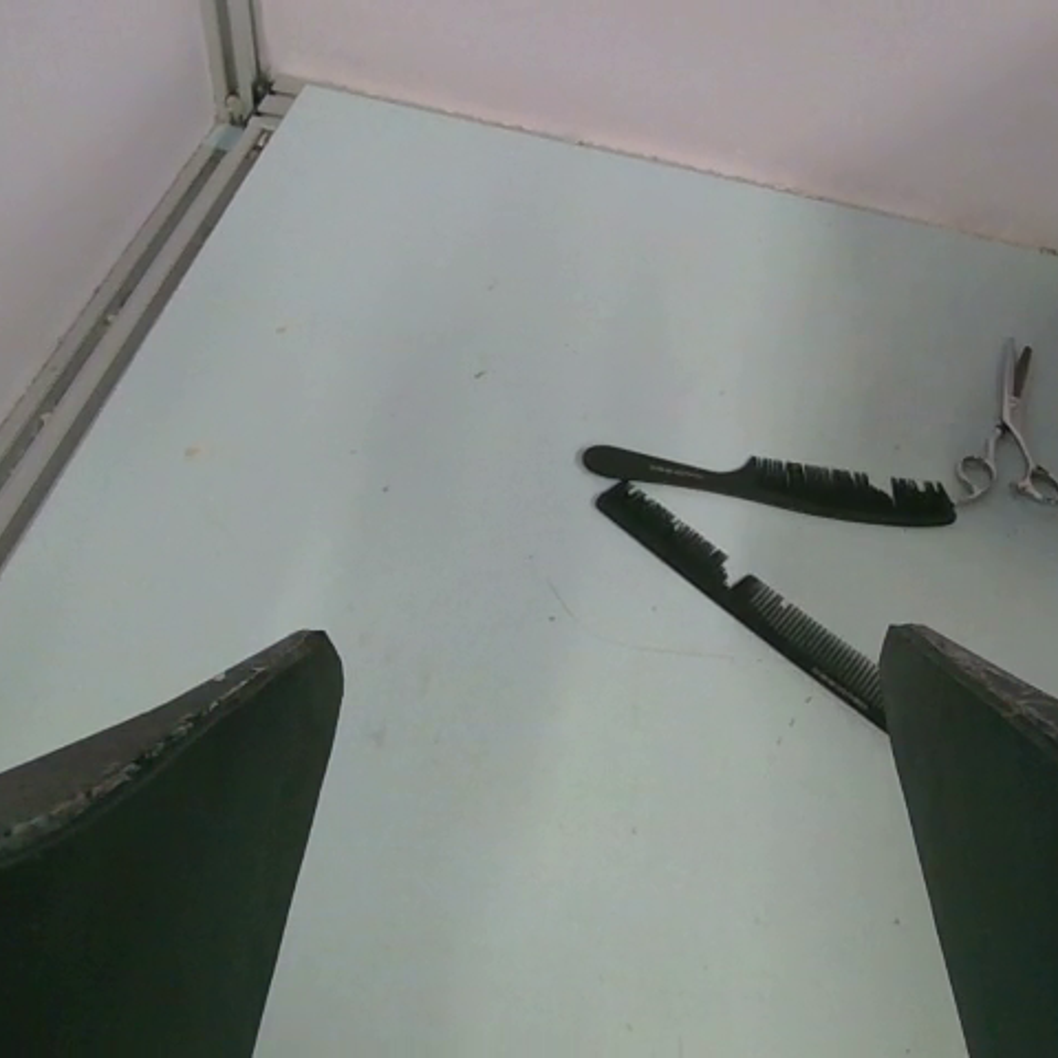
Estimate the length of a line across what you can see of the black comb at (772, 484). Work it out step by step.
True size ≈ 20.6 cm
Edges: (582, 457), (953, 510)
Size in pixels = √((953 - 582)² + (510 - 457)²) = 375 px
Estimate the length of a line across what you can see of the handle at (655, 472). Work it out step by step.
True size ≈ 6.4 cm
Edges: (583, 455), (700, 484)
Size in pixels = √((700 - 583)² + (484 - 455)²) = 121 px
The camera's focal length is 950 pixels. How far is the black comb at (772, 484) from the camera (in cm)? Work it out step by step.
Distance = focal length × true size / size in pixels = 950 × 20.6 / 375 = 52.2 cm
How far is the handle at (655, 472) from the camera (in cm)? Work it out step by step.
Distance = focal length × true size / size in pixels = 950 × 6.4 / 121 = 50.2 cm
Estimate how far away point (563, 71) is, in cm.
65.7
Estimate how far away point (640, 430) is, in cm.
51.7
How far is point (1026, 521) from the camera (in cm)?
52.9
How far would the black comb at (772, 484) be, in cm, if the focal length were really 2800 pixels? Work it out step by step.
Distance = focal length × true size / size in pixels = 2800 × 20.6 / 375 = 153.8 cm
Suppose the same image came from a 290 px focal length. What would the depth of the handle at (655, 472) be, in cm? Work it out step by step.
Distance = focal length × true size / size in pixels = 290 × 6.4 / 121 = 15.3 cm
